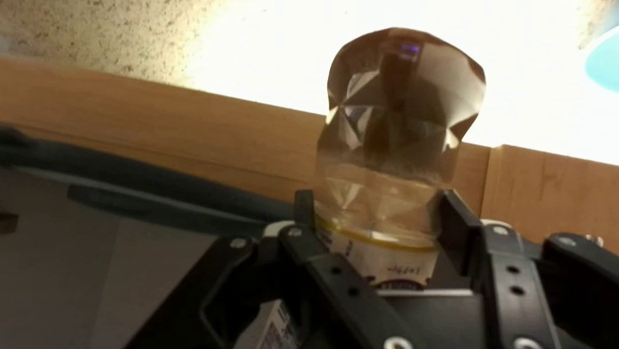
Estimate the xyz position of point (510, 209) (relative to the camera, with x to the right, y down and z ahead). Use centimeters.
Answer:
(13.6, 2.3, 24.9)

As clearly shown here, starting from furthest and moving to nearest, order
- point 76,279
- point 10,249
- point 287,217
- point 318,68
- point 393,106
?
point 318,68
point 76,279
point 10,249
point 287,217
point 393,106

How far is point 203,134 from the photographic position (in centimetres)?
26.4

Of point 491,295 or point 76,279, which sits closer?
point 491,295

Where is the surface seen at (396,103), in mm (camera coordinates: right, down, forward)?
(36, -29, 152)

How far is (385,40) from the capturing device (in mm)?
151

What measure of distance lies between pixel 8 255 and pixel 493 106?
63.7 cm

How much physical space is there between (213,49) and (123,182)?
403mm

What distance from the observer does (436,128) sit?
156 millimetres

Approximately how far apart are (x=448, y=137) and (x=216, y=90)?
46.6cm

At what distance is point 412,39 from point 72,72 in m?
0.237

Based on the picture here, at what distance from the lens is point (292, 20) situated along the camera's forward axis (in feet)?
1.811

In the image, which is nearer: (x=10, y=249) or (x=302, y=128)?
(x=302, y=128)

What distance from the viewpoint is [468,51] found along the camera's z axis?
555 millimetres

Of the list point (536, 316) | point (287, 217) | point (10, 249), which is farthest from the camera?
point (10, 249)

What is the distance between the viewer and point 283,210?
0.793 ft

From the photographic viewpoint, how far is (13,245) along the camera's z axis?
0.361 meters

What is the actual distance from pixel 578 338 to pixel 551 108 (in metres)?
0.560

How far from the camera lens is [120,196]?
234mm

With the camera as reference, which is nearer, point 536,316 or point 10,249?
point 536,316

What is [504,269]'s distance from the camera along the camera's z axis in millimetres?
96

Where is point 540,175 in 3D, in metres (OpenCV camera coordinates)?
(0.157, 0.000, 0.251)

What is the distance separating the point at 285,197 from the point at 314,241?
0.145m
